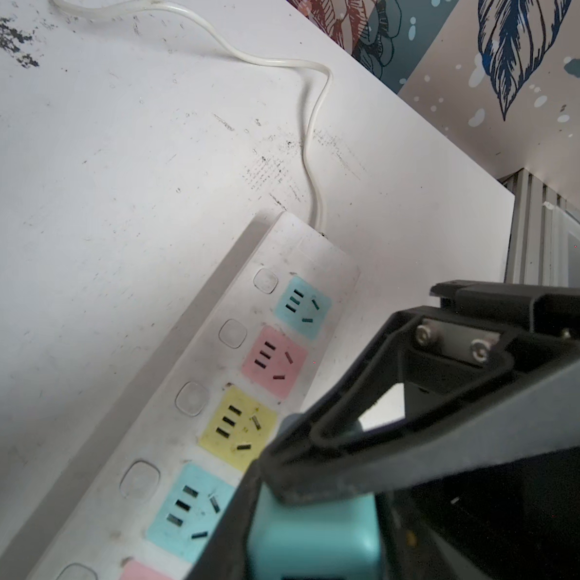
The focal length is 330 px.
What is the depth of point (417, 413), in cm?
7.7
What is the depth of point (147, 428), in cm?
17.1
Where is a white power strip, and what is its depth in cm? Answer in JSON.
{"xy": [139, 526], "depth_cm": 15.6}
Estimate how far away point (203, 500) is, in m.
0.170
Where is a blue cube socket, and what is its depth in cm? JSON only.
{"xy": [305, 305], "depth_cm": 23.4}
